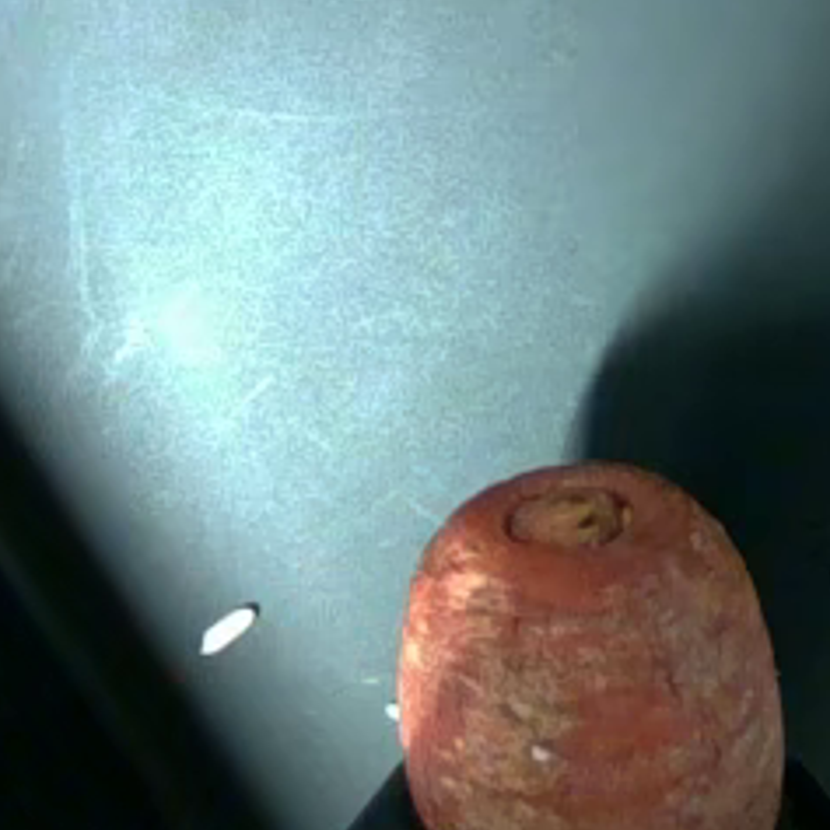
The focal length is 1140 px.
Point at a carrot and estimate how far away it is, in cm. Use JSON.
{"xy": [590, 691], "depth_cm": 6.8}
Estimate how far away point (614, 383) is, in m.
0.096
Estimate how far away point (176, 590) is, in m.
0.107
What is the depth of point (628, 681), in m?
0.069
